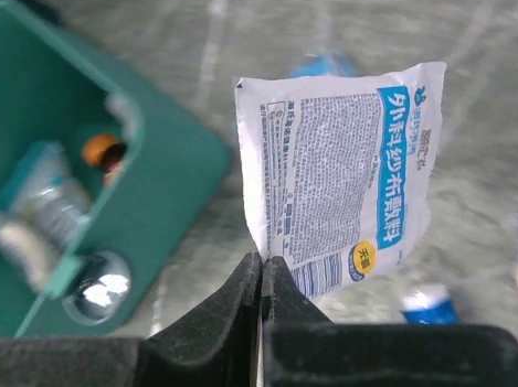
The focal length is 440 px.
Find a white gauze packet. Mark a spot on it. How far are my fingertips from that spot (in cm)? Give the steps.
Where the fingertips would meet: at (273, 258), depth ≈ 14.9 cm
White gauze packet: at (338, 151), depth ≈ 14.7 cm
Ahead = object depth - fingertip depth = 14.7 - 14.9 = -0.2 cm
Right of the fingertips ≈ 2.2 cm
Down from the fingertips ≈ -3.7 cm
Distance = √(ahead² + right² + down²) = √((-0.2)² + 2.2² + (-3.7)²) = 4.3 cm
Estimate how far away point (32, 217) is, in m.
0.372
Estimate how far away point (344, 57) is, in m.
0.323
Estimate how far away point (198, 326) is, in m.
0.084
